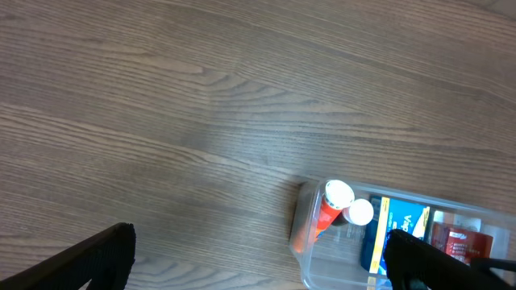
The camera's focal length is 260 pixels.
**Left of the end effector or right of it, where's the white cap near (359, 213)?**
Right, that's it.

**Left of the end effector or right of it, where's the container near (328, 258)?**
Right, that's it.

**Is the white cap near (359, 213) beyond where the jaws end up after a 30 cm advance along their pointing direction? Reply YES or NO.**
NO

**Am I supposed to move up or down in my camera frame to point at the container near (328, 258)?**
The answer is down.

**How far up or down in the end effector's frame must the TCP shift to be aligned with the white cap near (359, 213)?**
It's 12.6 cm down in the gripper's frame.

